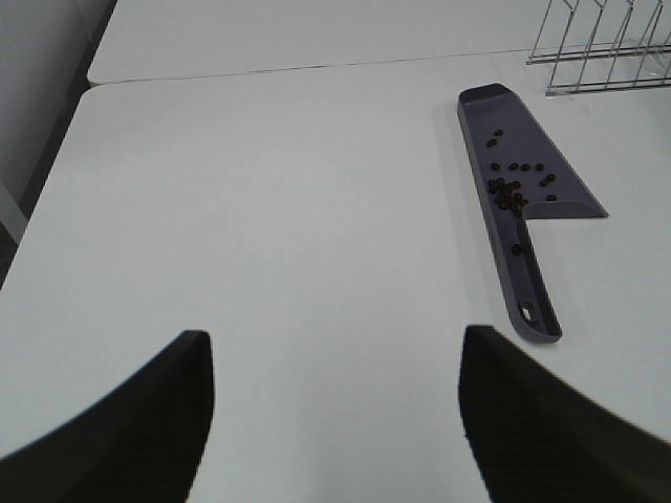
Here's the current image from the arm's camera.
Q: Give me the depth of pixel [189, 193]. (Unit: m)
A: Around 0.526 m.
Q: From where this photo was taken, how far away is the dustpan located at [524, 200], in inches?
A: 19.4 in from the camera.
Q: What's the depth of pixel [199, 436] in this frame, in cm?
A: Roughly 11.0 cm.
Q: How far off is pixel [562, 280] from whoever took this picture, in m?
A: Maybe 0.442 m.
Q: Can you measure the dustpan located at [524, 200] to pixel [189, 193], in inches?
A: Just about 13.0 in.
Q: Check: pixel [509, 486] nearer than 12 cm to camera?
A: Yes
